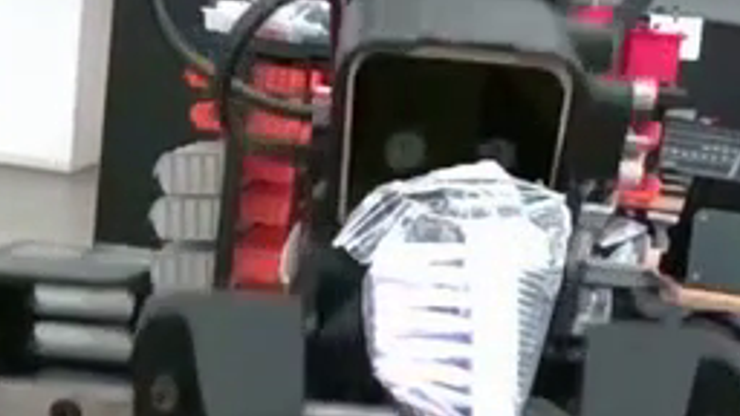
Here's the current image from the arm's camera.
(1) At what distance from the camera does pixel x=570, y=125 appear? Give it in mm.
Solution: 190
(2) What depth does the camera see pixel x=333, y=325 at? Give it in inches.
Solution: 7.7
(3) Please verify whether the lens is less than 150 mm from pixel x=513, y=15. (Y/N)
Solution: N
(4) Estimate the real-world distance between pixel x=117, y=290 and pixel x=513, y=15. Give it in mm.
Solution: 100
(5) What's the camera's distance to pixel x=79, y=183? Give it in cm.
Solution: 518.9
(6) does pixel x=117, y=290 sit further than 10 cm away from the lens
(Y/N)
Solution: Y
